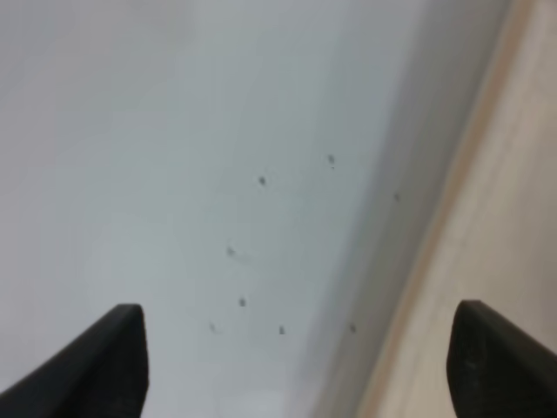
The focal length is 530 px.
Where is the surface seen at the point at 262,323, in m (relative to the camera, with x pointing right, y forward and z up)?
(-0.010, 0.253, -0.053)

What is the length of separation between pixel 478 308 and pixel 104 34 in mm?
182

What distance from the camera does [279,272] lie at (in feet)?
0.80

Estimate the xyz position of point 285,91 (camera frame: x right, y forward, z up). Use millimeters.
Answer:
(1, 222, 51)

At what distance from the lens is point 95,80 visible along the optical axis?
0.22 meters

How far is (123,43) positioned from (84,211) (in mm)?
76

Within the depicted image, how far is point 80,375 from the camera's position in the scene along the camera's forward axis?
90 mm

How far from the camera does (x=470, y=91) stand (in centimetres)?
22.0

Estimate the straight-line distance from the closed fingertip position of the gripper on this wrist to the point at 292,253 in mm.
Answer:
118

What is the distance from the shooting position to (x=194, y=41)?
0.22m

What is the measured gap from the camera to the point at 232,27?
8.50 inches

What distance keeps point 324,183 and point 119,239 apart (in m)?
0.10

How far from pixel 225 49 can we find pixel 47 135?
3.42 inches

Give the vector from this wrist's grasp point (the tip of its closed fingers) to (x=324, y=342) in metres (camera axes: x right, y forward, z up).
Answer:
(0.016, 0.131, -0.033)

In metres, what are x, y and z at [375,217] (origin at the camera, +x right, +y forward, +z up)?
(0.041, 0.235, -0.002)

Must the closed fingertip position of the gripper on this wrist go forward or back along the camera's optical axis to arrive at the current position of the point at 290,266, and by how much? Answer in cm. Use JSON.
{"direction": "forward", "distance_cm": 11.9}

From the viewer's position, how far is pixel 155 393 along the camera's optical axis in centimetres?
26.5

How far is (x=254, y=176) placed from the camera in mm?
232

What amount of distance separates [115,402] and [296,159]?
0.14m

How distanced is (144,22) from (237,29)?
0.04 meters

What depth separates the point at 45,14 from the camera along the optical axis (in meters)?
0.22

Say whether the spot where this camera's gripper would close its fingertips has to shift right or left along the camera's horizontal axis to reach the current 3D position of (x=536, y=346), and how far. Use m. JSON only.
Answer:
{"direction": "right", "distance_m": 0.044}
